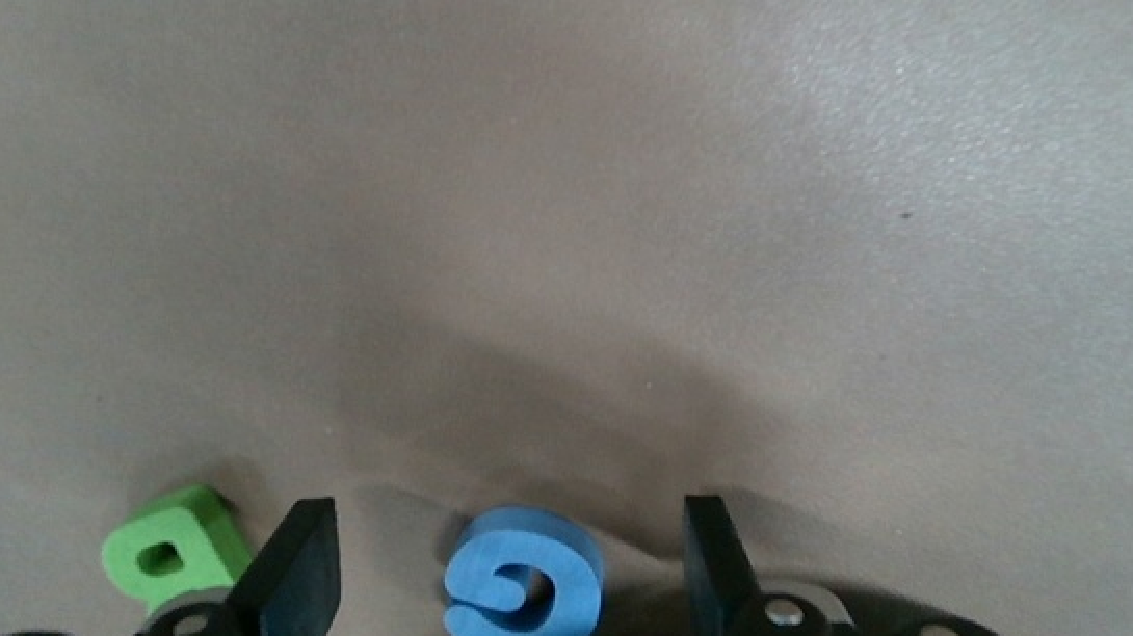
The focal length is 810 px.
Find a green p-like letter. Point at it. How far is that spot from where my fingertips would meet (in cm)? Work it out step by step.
Where the fingertips would meet: at (508, 528), depth: about 16.4 cm
Green p-like letter: at (179, 545), depth: about 16.1 cm
Ahead = object depth - fingertip depth = 16.1 - 16.4 = -0.3 cm
Right of the fingertips: about -6.6 cm
Down from the fingertips: about 0.3 cm
Straight-line distance = sqrt(ahead^2 + right^2 + down^2) = sqrt((-0.3)^2 + (-6.6)^2 + 0.3^2) = 6.6 cm
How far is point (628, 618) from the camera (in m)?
0.164
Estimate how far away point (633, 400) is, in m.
0.153
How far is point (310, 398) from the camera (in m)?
0.158
